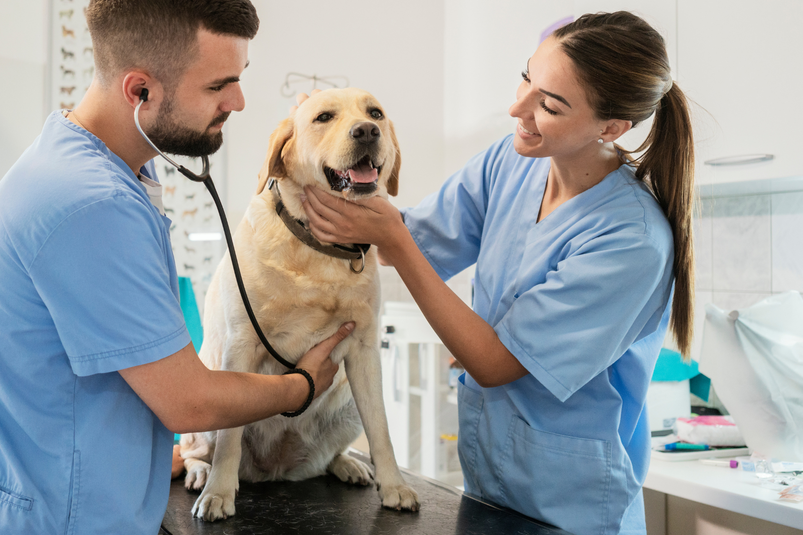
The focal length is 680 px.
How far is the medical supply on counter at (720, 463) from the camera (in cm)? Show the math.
Opposite edges: (699, 462), (736, 465)
Actual span ≈ 10.2 cm
Span in the image = √((736 - 699)² + (465 - 462)²) = 37 px
Distance = focal length × actual span / span in the image = 680 × 10.2 / 37 = 187.5 cm
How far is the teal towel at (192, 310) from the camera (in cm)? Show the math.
Opposite edges: (178, 276), (197, 352)
Actual span ≈ 20.1 cm
Span in the image = √((197 - 178)² + (352 - 276)²) = 78 px
Distance = focal length × actual span / span in the image = 680 × 20.1 / 78 = 175.2 cm
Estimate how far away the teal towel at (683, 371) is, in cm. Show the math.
Opposite edges: (655, 363), (710, 384)
Actual span ≈ 17.4 cm
Span in the image = √((710 - 655)² + (384 - 363)²) = 59 px
Distance = focal length × actual span / span in the image = 680 × 17.4 / 59 = 200.5 cm
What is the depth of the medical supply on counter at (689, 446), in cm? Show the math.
Opposite edges: (663, 446), (709, 446)
Actual span ≈ 13.2 cm
Span in the image = 709 - 663 = 46 px
Distance = focal length × actual span / span in the image = 680 × 13.2 / 46 = 195.1 cm
